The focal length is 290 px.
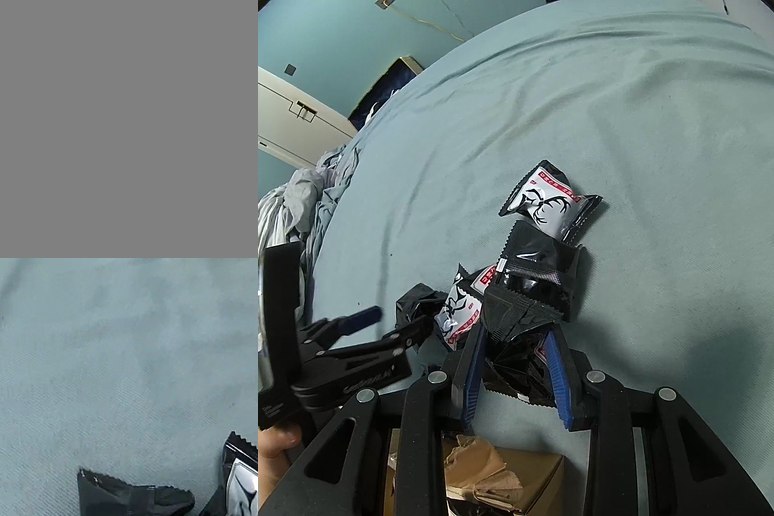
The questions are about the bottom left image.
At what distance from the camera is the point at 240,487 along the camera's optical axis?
0.374 ft

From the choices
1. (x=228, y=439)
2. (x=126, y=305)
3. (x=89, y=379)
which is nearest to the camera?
(x=228, y=439)

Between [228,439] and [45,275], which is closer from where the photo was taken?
[228,439]

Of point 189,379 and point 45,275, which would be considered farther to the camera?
point 45,275

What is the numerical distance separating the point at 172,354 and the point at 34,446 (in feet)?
0.29

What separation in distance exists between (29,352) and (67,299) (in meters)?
0.04

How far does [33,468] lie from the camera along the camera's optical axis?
12.9 centimetres

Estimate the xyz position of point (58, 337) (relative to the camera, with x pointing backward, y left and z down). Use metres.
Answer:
(-0.161, 0.038, -0.029)

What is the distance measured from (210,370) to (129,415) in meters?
0.05

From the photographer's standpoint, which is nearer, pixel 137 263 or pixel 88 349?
pixel 88 349

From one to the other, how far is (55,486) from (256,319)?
0.527 feet

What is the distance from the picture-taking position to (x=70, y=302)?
0.17m

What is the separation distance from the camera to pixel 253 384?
160 millimetres

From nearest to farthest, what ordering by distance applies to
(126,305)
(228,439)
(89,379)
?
(228,439) < (89,379) < (126,305)

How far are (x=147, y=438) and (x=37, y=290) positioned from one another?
116 mm

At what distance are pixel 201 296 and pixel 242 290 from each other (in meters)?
0.04

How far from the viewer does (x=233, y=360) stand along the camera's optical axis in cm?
16.5

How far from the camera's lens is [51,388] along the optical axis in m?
0.15

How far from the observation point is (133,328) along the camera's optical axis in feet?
0.55

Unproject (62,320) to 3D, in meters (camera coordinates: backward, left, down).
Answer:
(-0.166, 0.037, -0.040)

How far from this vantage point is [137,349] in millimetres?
161

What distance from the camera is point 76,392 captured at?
0.483 feet

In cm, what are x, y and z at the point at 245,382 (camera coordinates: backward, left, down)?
(-16.0, -6.6, -0.5)
